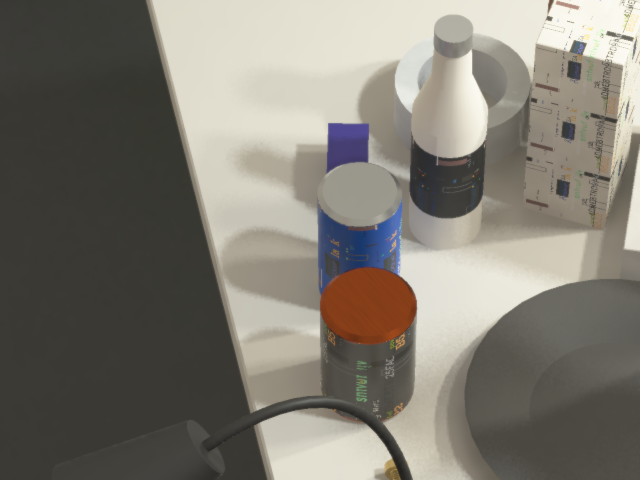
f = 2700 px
Q: Out of the box at [582, 108] and the surface at [174, 335], which is closer in?
A: The box at [582, 108] is in front.
Q: What's the straight distance from the can at [368, 340] over to the box at [582, 108], in m?
A: Straight line: 0.27 m.
Q: Please tell me whether the can at [368, 340] or the surface at [157, 370] is farther from the camera.
A: The more distant is the surface at [157, 370].
Q: Could you check which is nearer to the camera, the bottle at [448, 143] or the surface at [175, 347]?
A: That's the bottle at [448, 143].
Q: Check whether the distance from the camera to the surface at [505, 184] is below 1.2 m.
A: nope
Q: please estimate depth for the surface at [381, 251]
Measure in m.
A: That's 2.11 m.
Q: How far into the scene is the surface at [329, 136], counting from the camera, in m?
A: Roughly 2.25 m from the viewpoint.
